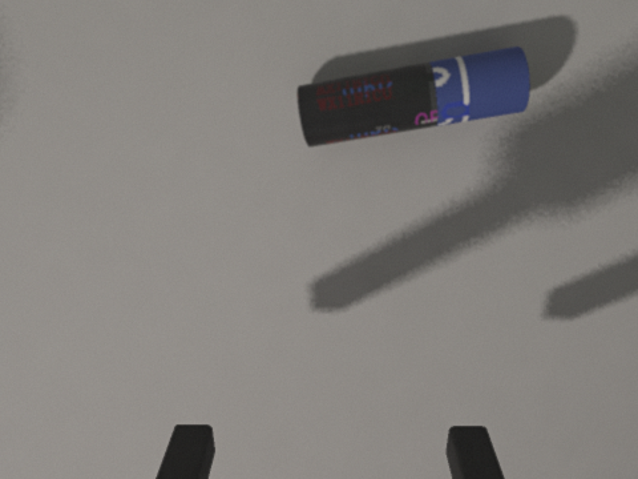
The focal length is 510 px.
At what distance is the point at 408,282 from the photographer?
0.483ft

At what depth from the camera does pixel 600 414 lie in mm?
168

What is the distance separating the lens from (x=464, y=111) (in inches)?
4.33

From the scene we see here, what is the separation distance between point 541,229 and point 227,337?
0.098 meters

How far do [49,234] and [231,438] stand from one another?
9.3 cm

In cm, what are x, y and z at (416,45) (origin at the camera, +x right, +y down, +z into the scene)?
(2.3, -4.5, 11.7)

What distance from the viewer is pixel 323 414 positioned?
0.174m

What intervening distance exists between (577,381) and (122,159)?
0.502 feet

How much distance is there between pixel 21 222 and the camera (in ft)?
0.475

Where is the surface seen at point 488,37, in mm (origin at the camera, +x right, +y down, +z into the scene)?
(39, -46, 115)

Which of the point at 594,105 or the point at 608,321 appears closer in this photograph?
the point at 594,105

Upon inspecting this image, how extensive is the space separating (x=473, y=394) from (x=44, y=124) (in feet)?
0.492

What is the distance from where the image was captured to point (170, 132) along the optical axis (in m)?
0.130

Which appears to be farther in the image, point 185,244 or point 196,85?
point 185,244

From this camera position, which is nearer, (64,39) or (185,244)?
(64,39)

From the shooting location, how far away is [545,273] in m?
0.144

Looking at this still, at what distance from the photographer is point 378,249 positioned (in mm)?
143
